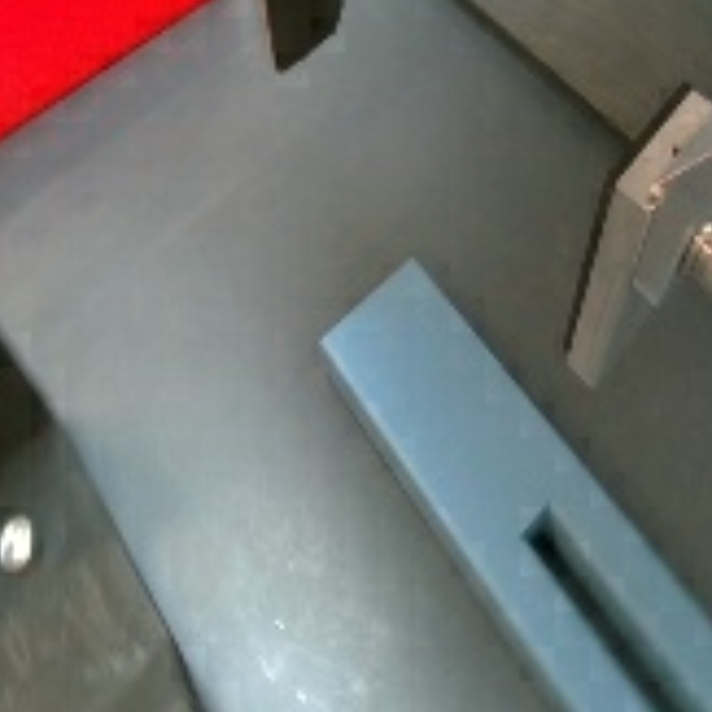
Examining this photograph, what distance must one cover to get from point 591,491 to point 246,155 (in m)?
0.166

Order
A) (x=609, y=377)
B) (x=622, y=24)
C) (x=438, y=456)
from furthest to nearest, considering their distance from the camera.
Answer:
(x=622, y=24)
(x=609, y=377)
(x=438, y=456)

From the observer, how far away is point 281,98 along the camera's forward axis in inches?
11.29

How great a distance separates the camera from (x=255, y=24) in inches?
12.16

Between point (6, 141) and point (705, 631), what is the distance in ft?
0.953

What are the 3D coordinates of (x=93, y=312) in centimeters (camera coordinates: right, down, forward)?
(-9.4, -1.2, 25.0)

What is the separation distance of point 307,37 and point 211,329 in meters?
0.110

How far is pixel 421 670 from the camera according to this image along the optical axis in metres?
0.190

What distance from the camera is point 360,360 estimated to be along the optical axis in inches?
8.42

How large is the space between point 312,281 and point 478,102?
9.3cm

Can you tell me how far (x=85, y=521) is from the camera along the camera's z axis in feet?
0.690

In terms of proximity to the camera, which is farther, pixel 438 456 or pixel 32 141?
pixel 32 141

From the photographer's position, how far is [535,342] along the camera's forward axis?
0.228 meters

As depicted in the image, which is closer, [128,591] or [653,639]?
[653,639]

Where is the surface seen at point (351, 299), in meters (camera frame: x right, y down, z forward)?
(-0.001, -0.015, 0.242)

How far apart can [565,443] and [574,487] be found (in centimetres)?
1.0

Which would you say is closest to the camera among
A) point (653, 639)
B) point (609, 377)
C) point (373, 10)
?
point (653, 639)

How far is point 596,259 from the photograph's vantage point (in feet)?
0.384

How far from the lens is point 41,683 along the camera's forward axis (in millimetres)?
192

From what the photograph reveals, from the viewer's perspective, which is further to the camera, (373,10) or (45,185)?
(373,10)

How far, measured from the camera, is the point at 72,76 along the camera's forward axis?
0.970 ft

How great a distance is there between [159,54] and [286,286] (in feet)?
0.390

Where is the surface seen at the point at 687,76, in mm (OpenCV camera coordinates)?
(120, -76, 234)
